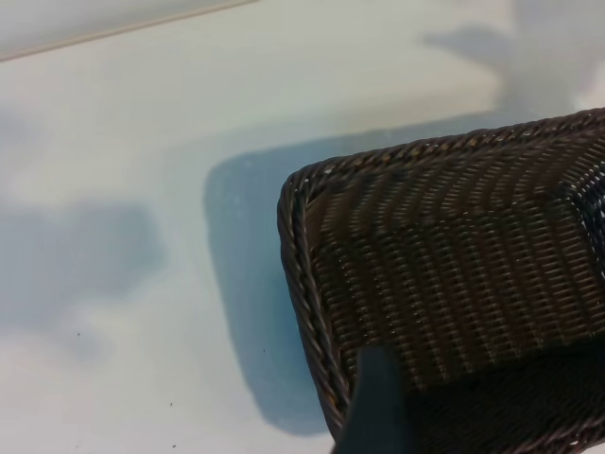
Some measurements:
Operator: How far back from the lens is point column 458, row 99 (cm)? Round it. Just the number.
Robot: 33
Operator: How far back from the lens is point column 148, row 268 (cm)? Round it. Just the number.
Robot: 25
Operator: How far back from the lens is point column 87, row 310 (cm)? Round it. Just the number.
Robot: 24
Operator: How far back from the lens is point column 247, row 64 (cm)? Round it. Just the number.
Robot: 31
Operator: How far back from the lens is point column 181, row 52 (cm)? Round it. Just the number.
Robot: 30
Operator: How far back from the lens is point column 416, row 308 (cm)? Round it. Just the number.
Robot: 27
